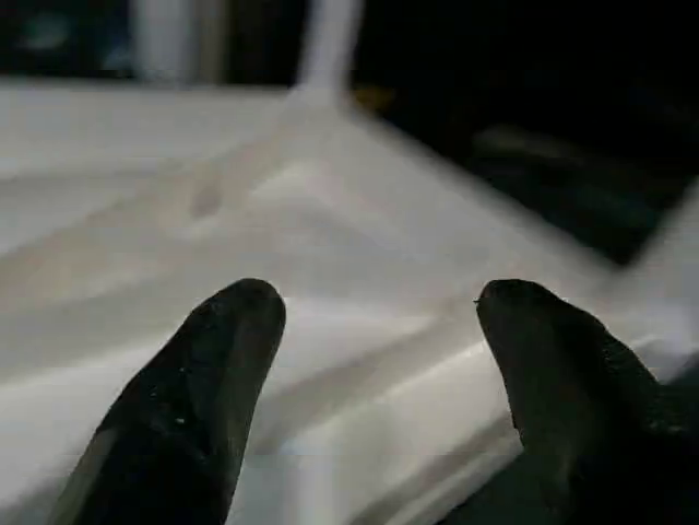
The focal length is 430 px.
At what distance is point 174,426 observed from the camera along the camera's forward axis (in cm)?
6.7

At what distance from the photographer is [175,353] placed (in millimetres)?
79

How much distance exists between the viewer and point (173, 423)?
2.64 inches

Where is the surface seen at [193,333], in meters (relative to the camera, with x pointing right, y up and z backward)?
(-0.030, -0.013, -0.083)

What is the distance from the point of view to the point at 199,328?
8.4cm

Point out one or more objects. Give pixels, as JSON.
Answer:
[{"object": "ribbed underside", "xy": [328, 219]}]

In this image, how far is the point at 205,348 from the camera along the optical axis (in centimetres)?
8.0

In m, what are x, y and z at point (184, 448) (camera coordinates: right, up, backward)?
(-0.025, -0.028, -0.066)

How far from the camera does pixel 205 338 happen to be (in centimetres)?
8.2

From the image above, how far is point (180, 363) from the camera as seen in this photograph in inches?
3.01

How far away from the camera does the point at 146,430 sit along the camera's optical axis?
2.56 inches
